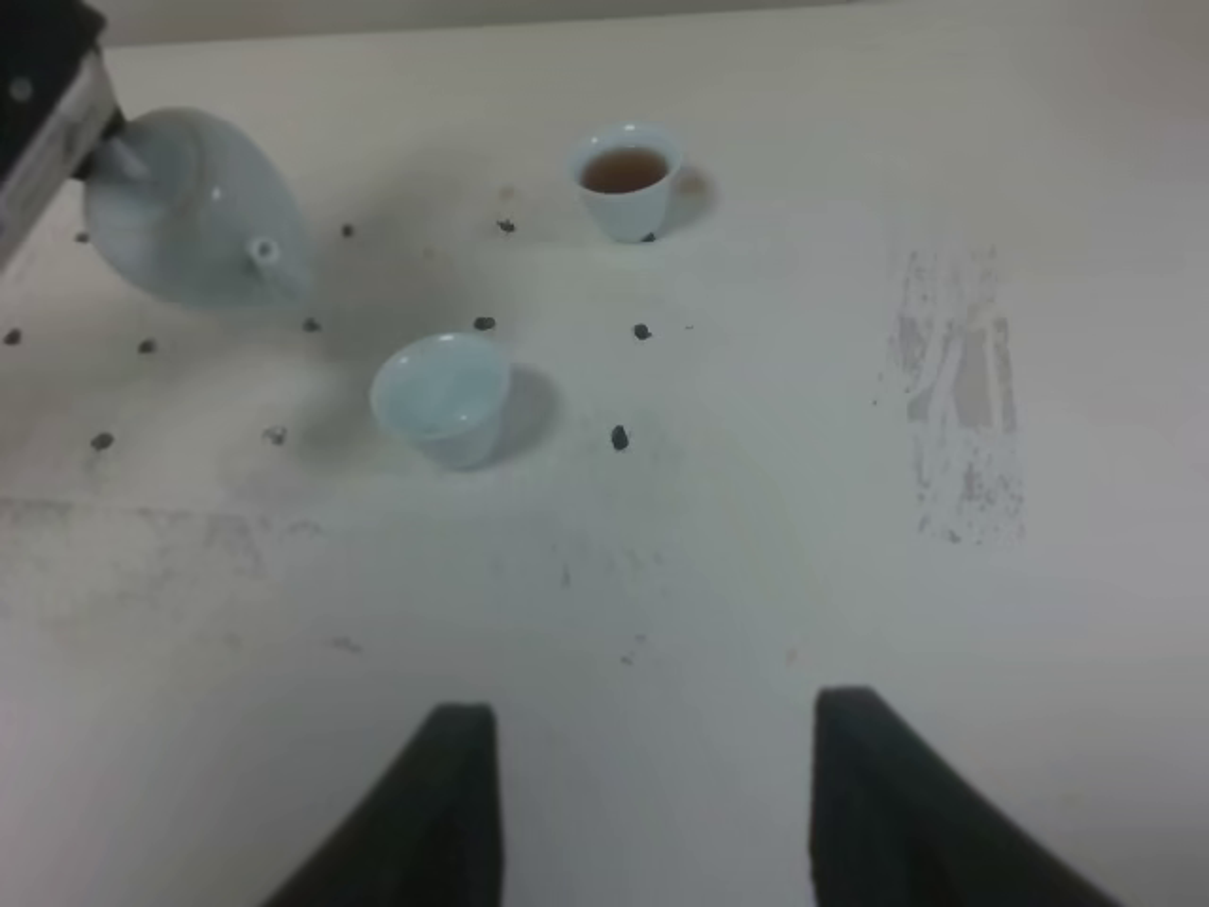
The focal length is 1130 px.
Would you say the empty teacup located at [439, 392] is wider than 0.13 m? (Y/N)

N

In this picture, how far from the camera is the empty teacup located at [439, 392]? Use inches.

Looks like 19.2 in.

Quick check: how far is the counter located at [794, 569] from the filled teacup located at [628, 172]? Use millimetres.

Roughly 235 mm.

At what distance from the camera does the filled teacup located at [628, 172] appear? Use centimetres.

About 56.6 cm.

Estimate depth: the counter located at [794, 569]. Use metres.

Its depth is about 0.433 m.

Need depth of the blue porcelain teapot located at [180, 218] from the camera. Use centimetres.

Maybe 41.2 cm.

